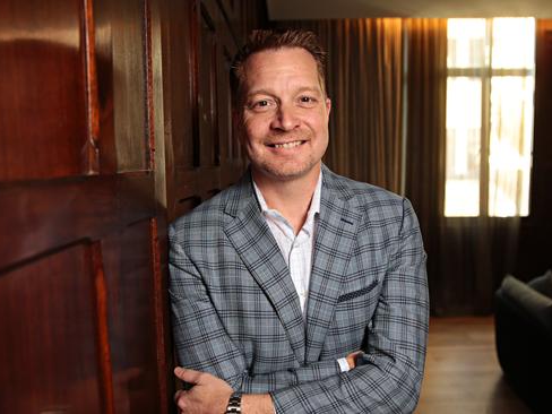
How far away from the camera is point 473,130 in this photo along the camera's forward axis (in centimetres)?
495

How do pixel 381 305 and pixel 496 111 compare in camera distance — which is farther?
pixel 496 111

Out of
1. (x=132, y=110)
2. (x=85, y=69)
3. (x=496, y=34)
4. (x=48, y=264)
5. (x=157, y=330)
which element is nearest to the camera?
(x=48, y=264)

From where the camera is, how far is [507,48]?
4885mm

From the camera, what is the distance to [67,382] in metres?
0.56

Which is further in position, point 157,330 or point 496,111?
point 496,111

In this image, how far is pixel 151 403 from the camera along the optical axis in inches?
38.7

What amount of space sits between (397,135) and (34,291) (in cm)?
469

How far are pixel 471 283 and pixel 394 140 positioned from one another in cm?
155

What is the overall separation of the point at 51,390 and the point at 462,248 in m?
4.94

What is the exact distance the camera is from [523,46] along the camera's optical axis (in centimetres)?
488

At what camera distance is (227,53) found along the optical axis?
210 cm

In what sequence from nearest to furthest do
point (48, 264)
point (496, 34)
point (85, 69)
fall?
point (48, 264) → point (85, 69) → point (496, 34)

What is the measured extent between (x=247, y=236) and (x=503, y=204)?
4.37 metres

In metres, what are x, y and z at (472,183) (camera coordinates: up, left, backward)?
(0.22, -1.84, -5.00)

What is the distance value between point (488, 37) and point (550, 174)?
1.42 meters

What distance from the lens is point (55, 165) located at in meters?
0.53

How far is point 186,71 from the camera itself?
126 cm

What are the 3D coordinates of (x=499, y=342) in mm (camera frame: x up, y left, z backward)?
(-924, -1528, -3640)

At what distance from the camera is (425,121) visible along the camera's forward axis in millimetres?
4920

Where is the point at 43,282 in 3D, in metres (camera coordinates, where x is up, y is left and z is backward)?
(-0.07, 0.22, -0.51)

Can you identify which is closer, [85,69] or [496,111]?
[85,69]

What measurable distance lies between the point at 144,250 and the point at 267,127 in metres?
0.44
